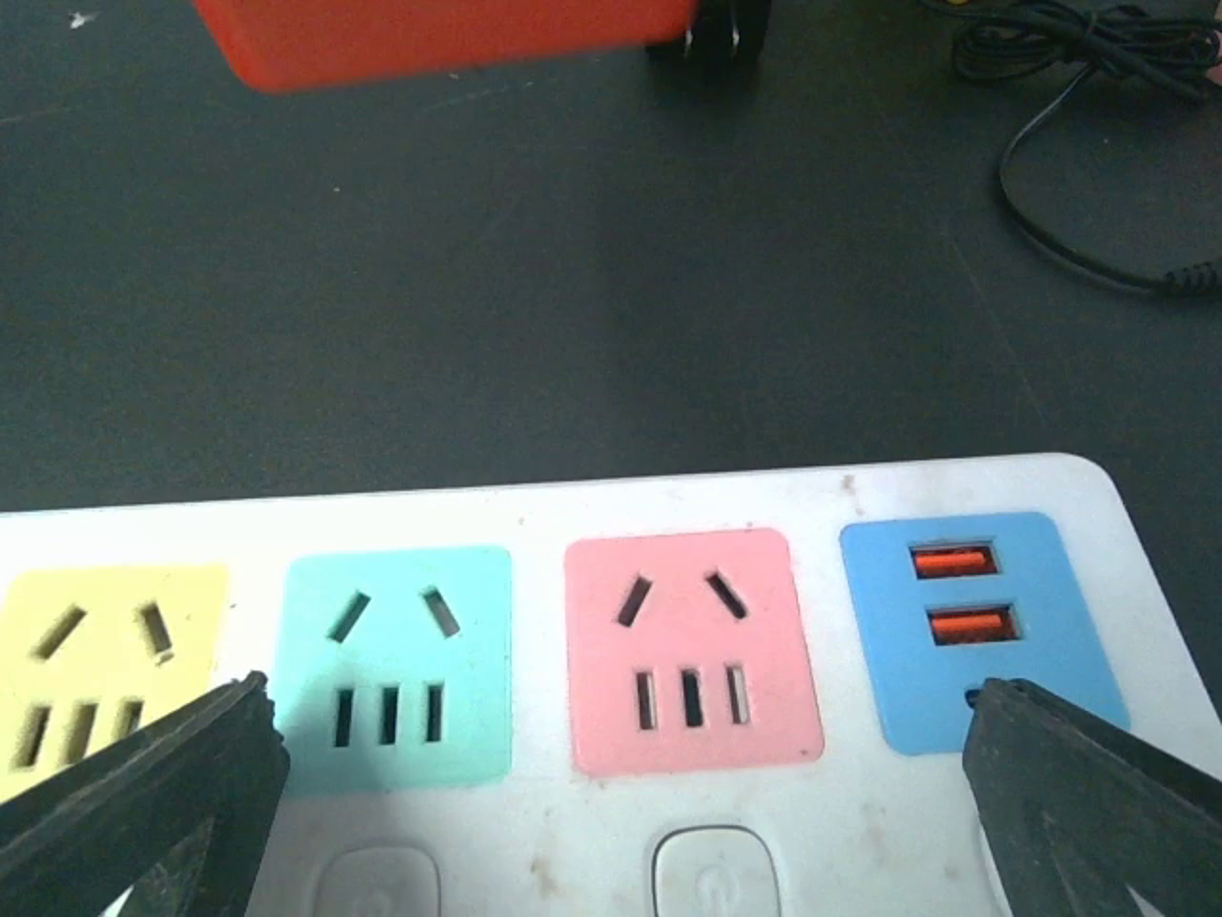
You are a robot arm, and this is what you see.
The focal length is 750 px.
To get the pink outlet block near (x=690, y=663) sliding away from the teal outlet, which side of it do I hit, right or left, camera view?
Left
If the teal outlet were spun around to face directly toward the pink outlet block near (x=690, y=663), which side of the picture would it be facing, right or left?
Right
